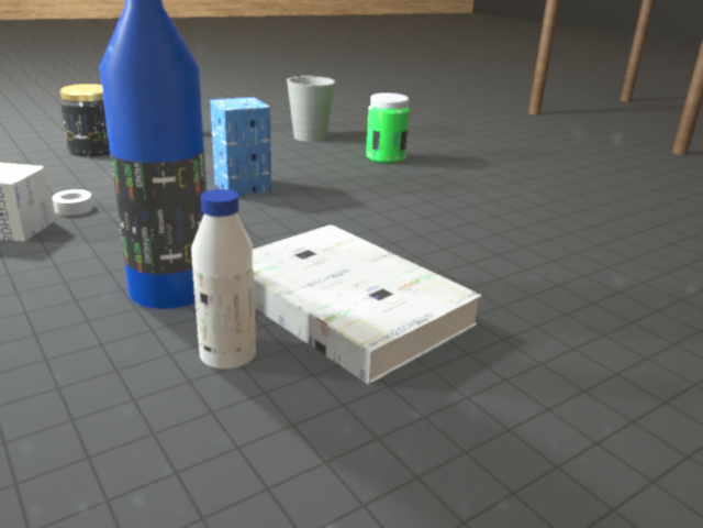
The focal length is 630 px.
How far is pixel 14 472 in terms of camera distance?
43.9 centimetres

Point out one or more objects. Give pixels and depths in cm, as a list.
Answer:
- jar (388,128): 109.6 cm
- book (358,300): 60.8 cm

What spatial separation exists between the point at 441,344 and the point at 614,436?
173mm

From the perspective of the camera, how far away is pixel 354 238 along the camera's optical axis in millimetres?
742

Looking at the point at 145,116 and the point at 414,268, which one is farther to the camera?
the point at 414,268

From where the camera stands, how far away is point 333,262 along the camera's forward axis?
2.236 ft

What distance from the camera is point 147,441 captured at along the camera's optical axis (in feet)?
1.549

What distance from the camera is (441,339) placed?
608mm

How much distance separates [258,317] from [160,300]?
0.101 m

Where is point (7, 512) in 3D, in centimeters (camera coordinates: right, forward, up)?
(-22.4, 40.9, -16.1)

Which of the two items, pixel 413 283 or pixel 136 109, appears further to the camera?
pixel 413 283

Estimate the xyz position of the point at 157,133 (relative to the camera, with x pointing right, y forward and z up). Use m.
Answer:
(-0.175, 0.567, 0.117)

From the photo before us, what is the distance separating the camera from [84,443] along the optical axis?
467 mm

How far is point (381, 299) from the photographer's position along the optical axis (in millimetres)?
612

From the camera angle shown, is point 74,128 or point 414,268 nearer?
point 414,268

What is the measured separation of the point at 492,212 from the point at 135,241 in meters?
0.528

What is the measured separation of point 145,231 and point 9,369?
16.8cm

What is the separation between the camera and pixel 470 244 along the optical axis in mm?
824
